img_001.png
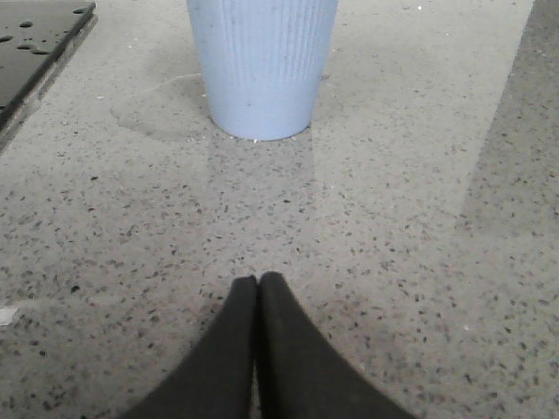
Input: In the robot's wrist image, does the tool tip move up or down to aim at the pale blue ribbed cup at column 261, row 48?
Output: up
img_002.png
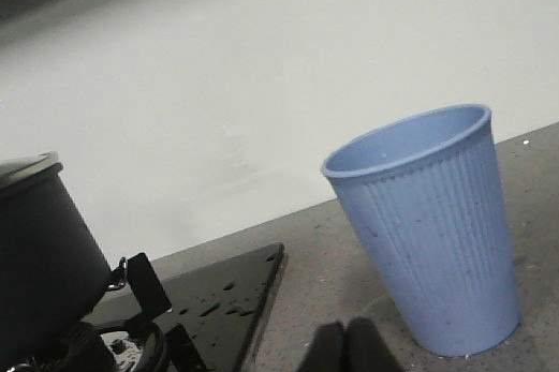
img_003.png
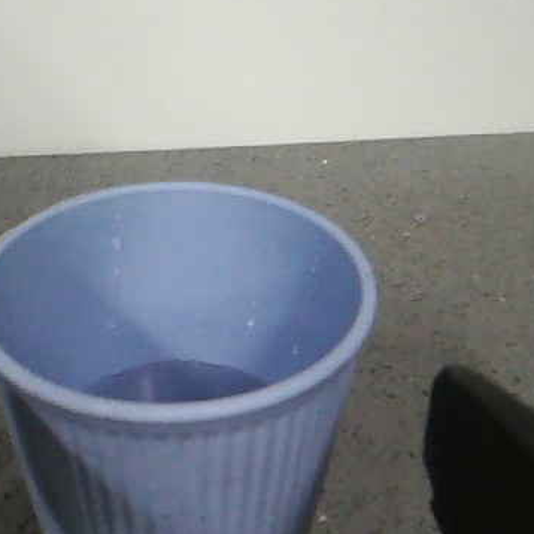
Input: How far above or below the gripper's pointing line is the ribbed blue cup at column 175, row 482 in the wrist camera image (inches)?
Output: 0.7 inches down
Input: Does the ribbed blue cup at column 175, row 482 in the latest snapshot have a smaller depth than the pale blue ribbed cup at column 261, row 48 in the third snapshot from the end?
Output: yes
